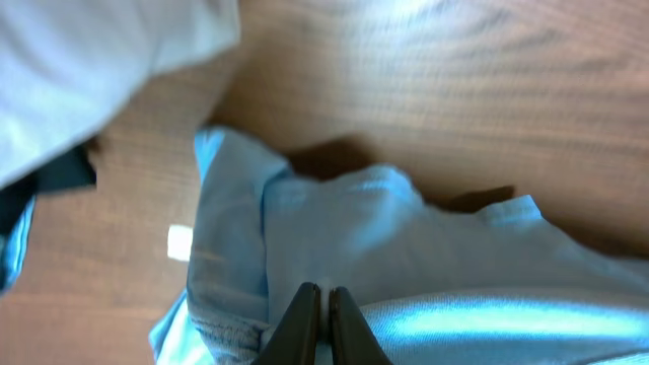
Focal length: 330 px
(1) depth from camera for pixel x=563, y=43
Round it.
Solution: Depth: 19 centimetres.
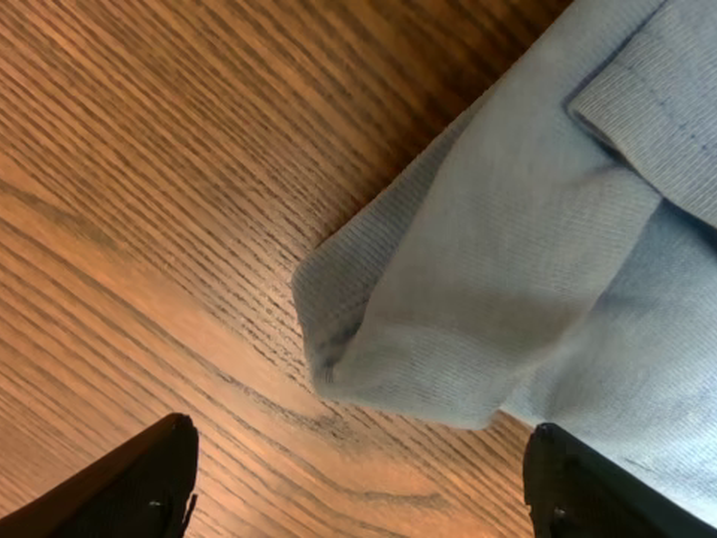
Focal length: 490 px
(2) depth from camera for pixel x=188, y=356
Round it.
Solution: Depth: 14 centimetres.
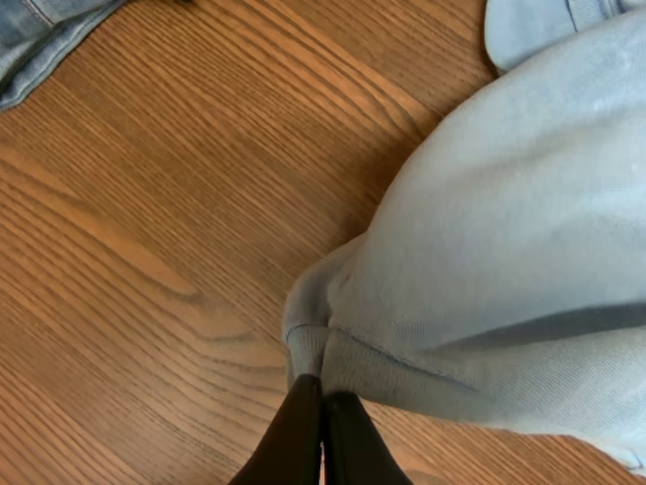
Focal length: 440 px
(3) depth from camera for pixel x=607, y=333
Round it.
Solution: Depth: 21 centimetres.
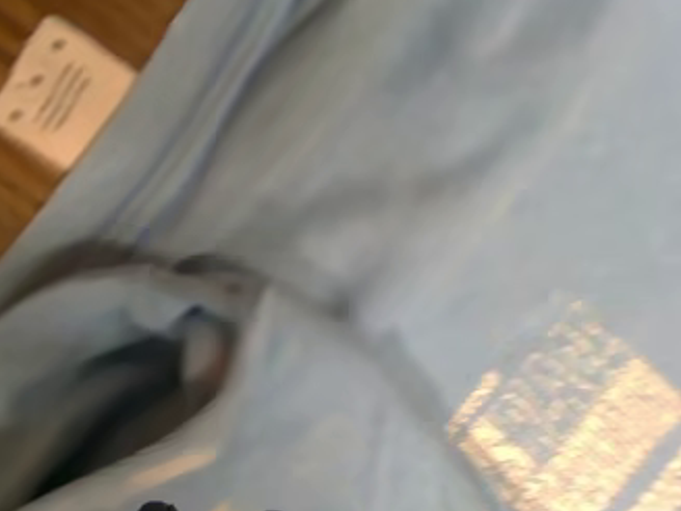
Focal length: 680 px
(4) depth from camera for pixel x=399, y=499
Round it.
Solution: Depth: 18 centimetres.
